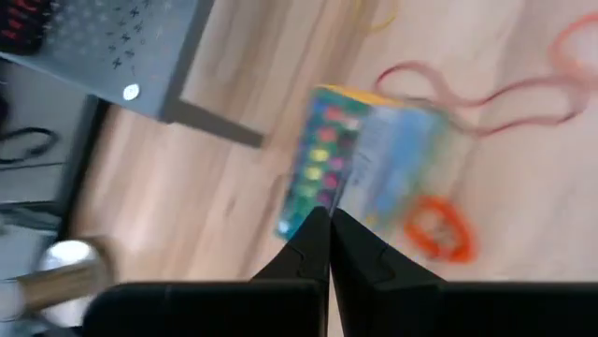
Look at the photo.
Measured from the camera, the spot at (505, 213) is 22.9 cm away.
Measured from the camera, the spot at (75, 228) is 37.8 cm away.
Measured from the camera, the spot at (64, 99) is 36.8 cm away.
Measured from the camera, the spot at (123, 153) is 35.9 cm away.
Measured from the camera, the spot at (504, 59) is 23.5 cm away.
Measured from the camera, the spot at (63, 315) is 34.5 cm away.
